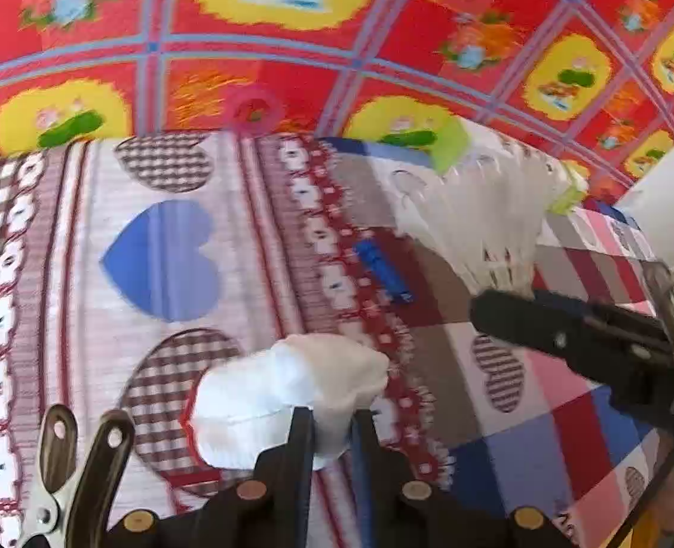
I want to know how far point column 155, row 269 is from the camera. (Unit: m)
Roughly 0.188 metres from the viewpoint.
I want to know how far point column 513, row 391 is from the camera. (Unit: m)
Roughly 0.229 metres from the viewpoint.
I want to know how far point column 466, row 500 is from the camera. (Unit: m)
Roughly 0.174 metres from the viewpoint.
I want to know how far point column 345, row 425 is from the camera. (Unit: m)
Roughly 0.111 metres from the viewpoint.
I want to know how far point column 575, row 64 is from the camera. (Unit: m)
Roughly 0.269 metres from the viewpoint.
